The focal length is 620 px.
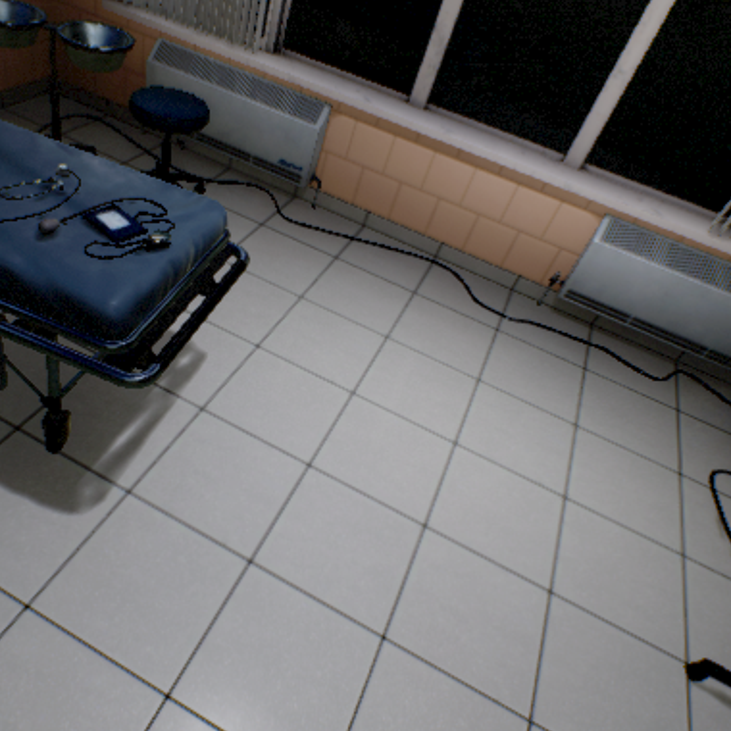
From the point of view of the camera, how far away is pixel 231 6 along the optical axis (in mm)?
3448

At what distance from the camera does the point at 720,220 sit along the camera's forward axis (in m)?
3.56

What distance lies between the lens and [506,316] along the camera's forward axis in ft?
12.1

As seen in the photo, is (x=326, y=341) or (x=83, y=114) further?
(x=83, y=114)

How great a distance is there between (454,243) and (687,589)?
2210 mm

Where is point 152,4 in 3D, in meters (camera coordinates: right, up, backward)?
(-1.30, 2.18, -3.61)

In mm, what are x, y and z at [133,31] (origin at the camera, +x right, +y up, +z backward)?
(-1496, 2131, -3794)

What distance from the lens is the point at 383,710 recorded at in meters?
1.85

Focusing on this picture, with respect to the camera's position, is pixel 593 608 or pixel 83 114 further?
pixel 83 114

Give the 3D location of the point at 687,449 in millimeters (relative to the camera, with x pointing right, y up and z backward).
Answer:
(1546, -415, -3272)

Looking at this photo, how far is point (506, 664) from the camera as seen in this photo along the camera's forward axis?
6.89ft

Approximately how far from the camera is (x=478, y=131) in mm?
3645

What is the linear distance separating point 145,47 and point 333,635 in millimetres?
3700

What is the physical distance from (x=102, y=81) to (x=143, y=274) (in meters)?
3.13

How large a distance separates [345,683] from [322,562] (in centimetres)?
40

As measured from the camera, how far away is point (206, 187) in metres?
3.82

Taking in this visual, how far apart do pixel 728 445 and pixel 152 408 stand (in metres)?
2.85

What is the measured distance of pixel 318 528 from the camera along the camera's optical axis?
225 centimetres

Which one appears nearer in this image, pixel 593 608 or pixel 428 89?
pixel 593 608

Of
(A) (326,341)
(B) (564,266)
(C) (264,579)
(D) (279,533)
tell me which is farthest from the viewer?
(B) (564,266)

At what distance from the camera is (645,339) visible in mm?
3852

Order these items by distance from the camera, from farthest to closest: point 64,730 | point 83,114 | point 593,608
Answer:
point 83,114 → point 593,608 → point 64,730

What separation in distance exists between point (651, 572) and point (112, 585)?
2055 millimetres
